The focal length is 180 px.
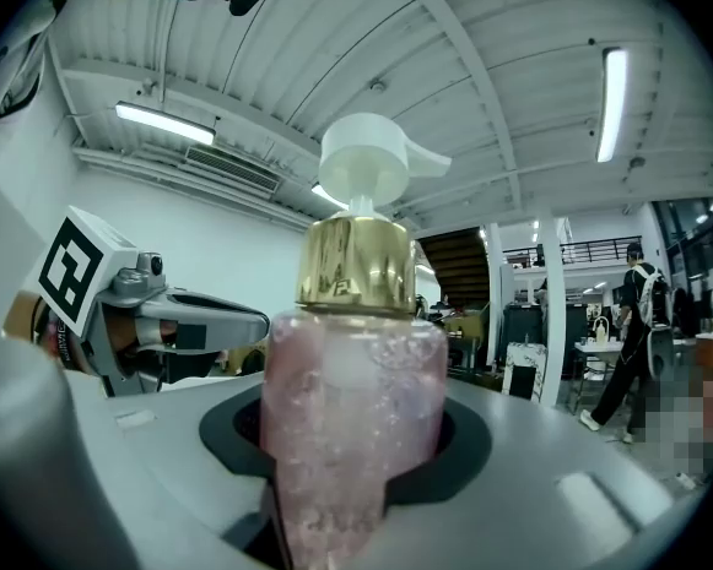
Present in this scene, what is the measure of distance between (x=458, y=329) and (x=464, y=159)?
219.7cm

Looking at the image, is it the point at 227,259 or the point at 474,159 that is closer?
the point at 474,159

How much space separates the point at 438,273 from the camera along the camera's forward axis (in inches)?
158.60

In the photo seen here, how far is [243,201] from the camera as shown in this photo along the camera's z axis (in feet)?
7.21

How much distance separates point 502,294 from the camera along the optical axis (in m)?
2.90

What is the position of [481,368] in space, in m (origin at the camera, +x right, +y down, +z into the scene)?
(1.789, 1.200, 2.265)

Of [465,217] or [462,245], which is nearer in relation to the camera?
[465,217]

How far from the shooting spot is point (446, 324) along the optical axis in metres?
2.64

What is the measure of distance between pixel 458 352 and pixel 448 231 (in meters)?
1.98

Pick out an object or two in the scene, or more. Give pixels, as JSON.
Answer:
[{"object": "gold collar", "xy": [356, 262]}, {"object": "bottle", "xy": [354, 396]}]

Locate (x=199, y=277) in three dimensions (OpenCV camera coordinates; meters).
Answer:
(-2.125, -0.086, 2.059)

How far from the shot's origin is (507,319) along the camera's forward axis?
219.5 centimetres

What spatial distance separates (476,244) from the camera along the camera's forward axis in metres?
3.11

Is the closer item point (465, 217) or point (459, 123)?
point (459, 123)

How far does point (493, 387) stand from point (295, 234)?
3.81 meters

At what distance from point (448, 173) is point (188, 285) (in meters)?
3.62

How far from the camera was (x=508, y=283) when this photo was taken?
9.730ft

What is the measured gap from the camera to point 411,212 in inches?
113.31
